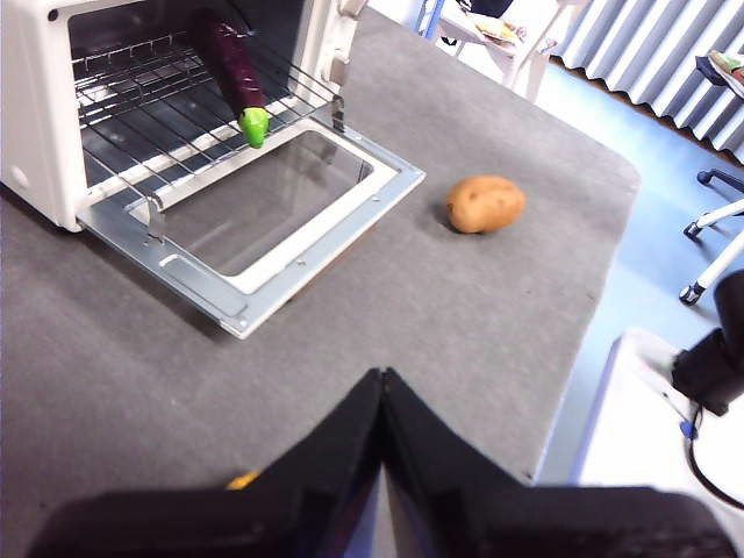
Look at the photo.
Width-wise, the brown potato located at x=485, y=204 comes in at 6.2 cm.
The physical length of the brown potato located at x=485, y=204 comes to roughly 8.8 cm.
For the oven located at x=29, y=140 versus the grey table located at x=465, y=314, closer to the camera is the oven.
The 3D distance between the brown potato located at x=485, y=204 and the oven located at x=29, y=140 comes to 40.1 cm.
